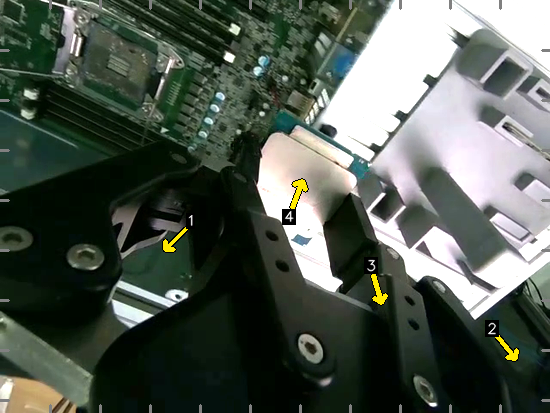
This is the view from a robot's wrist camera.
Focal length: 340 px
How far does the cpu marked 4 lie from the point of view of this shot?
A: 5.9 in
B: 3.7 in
A: 5.9 in
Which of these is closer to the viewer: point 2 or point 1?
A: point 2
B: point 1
B: point 1
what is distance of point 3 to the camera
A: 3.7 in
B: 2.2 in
A: 3.7 in
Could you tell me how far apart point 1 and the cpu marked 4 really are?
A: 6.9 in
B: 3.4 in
A: 6.9 in
